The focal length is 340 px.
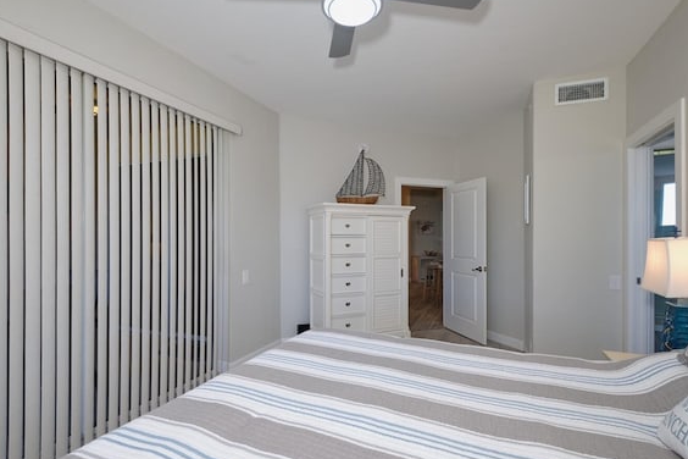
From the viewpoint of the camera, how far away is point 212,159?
9.51ft

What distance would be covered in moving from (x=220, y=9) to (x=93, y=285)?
172 cm

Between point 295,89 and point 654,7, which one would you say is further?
point 295,89

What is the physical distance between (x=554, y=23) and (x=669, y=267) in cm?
154

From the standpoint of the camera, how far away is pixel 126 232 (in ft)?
6.87

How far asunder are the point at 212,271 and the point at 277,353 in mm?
1550

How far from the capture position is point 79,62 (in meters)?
1.79

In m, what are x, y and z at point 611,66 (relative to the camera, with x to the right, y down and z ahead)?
(2.05, -1.25, 2.60)

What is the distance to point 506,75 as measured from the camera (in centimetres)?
274

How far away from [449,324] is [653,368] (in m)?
3.27

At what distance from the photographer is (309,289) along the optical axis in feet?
12.4

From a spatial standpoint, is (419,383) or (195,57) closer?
(419,383)

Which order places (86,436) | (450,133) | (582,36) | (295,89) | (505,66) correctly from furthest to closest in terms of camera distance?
(450,133) → (295,89) → (505,66) → (582,36) → (86,436)

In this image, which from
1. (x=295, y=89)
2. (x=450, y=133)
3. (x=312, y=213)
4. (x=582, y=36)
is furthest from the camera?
(x=450, y=133)

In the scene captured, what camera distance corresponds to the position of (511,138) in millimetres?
3701

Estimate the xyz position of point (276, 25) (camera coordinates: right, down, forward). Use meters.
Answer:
(-0.42, -1.26, 2.08)

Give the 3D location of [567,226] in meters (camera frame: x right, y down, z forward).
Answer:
(1.83, -0.03, 2.78)

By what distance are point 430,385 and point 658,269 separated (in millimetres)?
1283

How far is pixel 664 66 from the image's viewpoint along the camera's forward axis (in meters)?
2.06

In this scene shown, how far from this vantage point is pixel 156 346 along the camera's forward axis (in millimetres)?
2306

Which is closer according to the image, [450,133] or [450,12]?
[450,12]

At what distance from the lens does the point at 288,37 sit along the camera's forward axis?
7.25ft

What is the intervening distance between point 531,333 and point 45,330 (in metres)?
3.40
